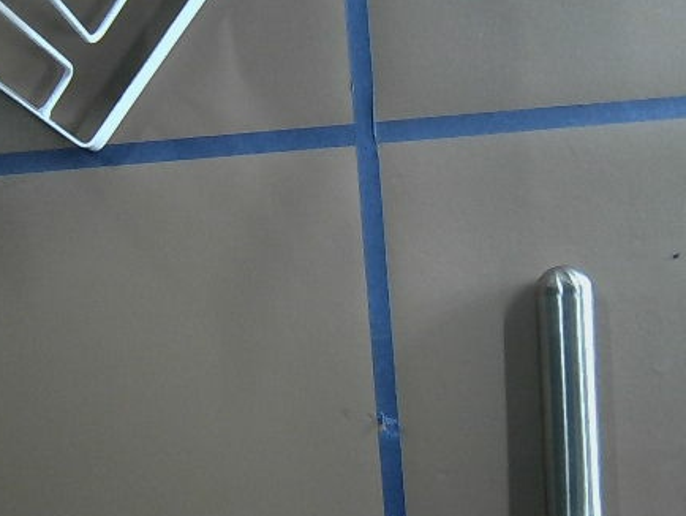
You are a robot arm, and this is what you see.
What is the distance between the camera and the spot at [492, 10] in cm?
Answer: 34.0 centimeters
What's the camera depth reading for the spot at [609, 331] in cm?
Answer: 34.4 centimeters
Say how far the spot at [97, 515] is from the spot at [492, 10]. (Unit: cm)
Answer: 29.5 centimeters
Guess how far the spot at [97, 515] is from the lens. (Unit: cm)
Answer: 33.6 centimeters
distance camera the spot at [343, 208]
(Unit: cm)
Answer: 33.9 centimeters
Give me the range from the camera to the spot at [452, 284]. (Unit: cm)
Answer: 34.1 centimeters
